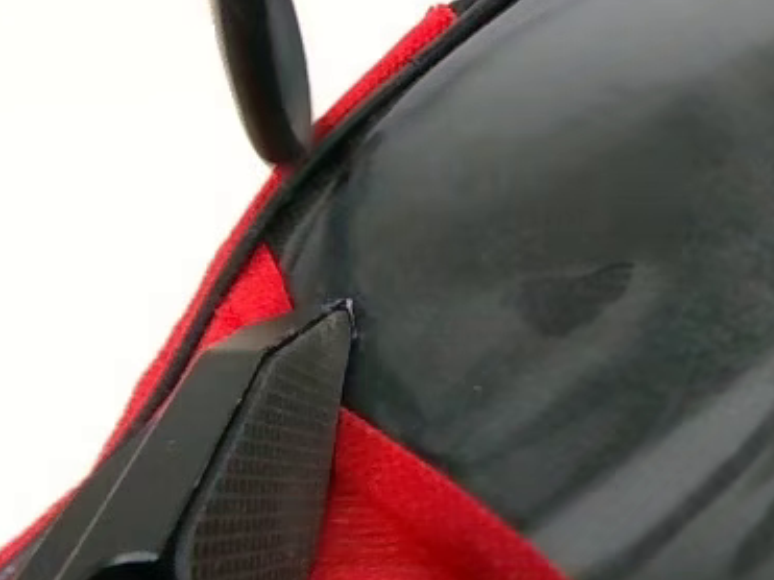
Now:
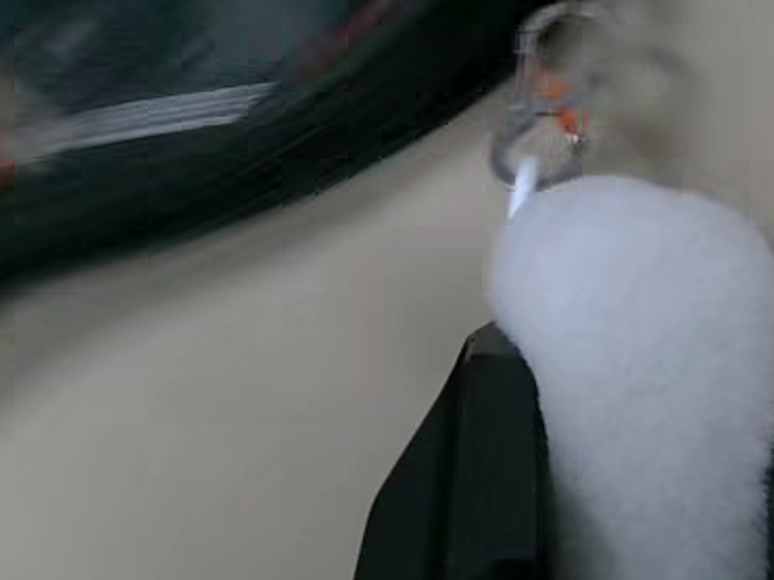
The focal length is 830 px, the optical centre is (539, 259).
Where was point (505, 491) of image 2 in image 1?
on the gripper
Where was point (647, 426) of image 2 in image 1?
out of view
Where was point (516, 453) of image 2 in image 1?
on the gripper
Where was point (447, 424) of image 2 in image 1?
on the gripper
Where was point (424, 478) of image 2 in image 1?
on the gripper
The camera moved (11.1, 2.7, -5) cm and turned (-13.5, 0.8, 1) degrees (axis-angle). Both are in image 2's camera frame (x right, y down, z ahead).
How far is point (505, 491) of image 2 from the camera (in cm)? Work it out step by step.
Same point in image 1: it moves with the camera, so can't triangulate
Depth ≈ 6.1 cm
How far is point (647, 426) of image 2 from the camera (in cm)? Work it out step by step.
Same point in image 1: out of view, so can't triangulate
Depth ≈ 6.5 cm
